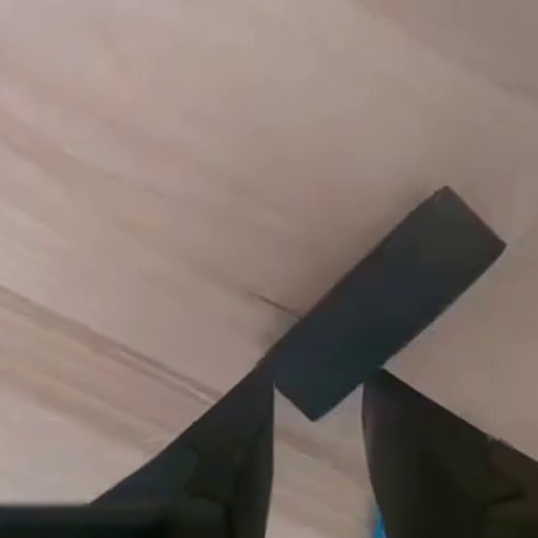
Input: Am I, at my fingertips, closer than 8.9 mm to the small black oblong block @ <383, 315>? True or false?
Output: false
